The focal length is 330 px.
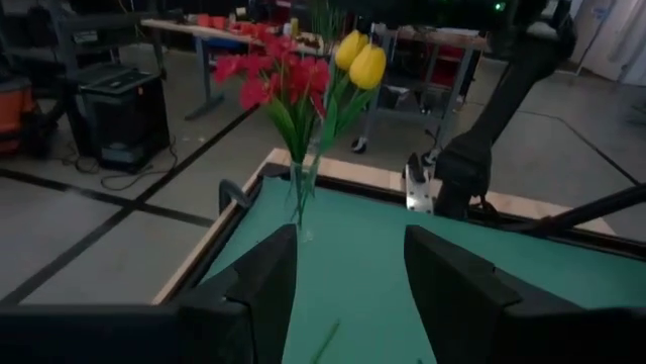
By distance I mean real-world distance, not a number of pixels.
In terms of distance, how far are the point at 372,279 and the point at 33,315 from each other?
475mm

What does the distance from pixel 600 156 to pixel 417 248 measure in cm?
417.8

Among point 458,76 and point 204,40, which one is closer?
point 458,76

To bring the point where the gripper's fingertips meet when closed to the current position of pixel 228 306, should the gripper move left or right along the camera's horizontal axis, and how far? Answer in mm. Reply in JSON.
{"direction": "left", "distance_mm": 27}

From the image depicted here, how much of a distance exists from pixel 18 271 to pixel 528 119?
476.2cm

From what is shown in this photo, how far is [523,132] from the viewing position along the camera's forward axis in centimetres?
355.2

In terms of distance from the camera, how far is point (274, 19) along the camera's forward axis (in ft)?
10.718

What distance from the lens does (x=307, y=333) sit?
15.72 inches

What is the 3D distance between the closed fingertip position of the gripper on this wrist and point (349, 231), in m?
0.458

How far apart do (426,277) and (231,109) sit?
11.205 feet

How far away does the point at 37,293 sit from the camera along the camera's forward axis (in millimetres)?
1349

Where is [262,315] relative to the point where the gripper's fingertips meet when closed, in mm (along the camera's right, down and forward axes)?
(-23, 7, -43)

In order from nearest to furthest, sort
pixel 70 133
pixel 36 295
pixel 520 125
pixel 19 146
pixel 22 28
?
pixel 36 295, pixel 19 146, pixel 70 133, pixel 22 28, pixel 520 125

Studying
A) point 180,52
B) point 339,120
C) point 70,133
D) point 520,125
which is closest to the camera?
point 339,120

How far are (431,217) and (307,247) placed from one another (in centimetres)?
24.2

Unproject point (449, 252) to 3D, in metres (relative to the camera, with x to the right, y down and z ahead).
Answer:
(0.032, 0.017, 0.083)

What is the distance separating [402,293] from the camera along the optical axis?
46.6cm

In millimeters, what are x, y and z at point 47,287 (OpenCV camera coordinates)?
(-1181, 436, 1377)

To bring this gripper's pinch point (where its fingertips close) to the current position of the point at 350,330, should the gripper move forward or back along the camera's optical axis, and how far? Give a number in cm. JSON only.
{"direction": "forward", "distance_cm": 30.0}

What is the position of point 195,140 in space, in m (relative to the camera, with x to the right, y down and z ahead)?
(-1.050, -0.364, 2.636)

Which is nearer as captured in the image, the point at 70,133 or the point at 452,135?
the point at 70,133

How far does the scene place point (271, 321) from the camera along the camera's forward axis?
0.072 meters

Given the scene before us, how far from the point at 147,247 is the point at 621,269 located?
1.763m

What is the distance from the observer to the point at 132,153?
2129mm

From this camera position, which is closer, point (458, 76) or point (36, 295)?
point (36, 295)

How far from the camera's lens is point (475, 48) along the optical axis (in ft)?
7.095

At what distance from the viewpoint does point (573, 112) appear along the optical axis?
4.425 meters
